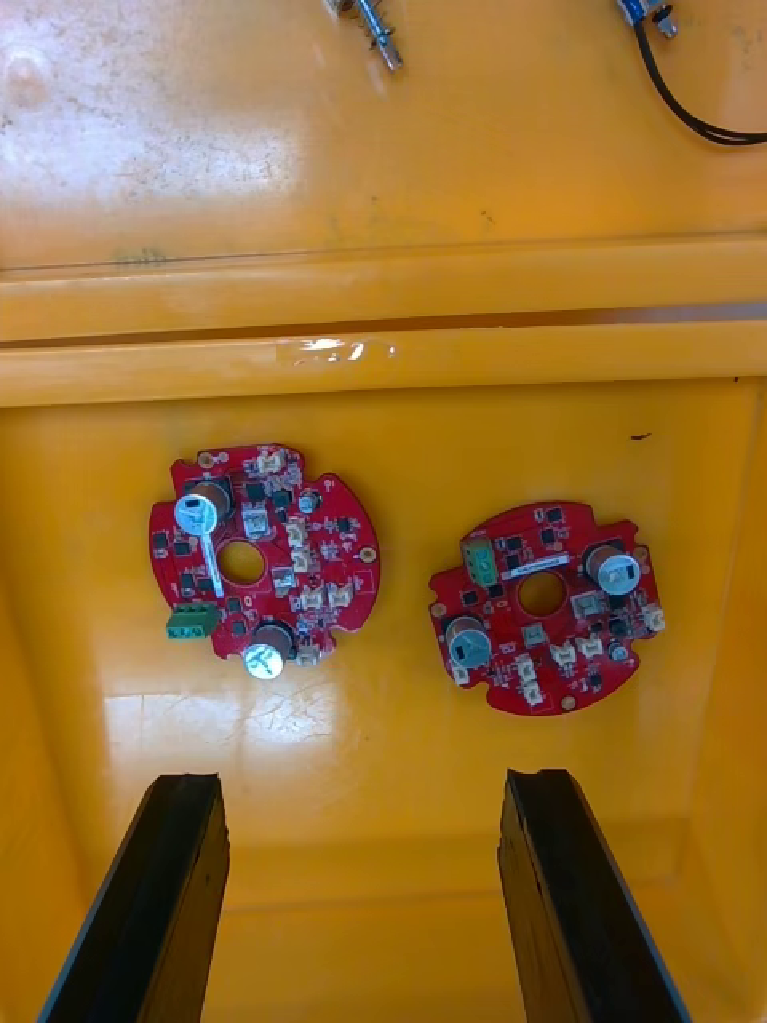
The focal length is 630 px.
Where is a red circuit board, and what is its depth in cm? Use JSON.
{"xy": [563, 541], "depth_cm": 25.2}
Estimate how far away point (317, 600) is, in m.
0.247
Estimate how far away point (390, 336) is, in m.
0.164
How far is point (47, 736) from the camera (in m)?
0.281
